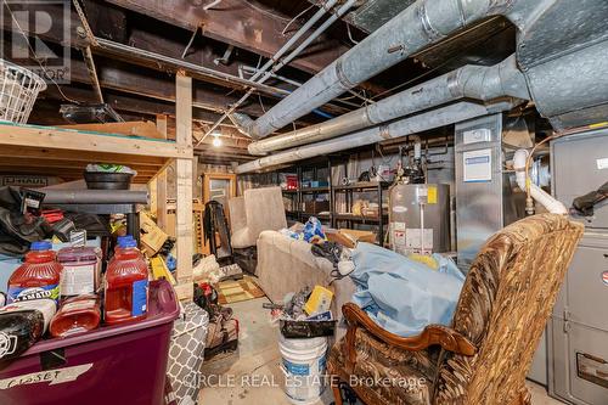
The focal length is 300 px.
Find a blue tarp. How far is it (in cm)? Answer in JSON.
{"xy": [404, 290], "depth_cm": 148.8}
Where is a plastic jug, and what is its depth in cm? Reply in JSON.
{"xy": [127, 285], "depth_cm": 98.8}
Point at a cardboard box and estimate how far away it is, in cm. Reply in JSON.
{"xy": [350, 236], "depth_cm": 294.0}
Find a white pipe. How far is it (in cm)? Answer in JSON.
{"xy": [381, 134], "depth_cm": 248.1}
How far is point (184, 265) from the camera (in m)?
1.447
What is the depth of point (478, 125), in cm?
209.2
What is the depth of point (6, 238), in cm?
109.2
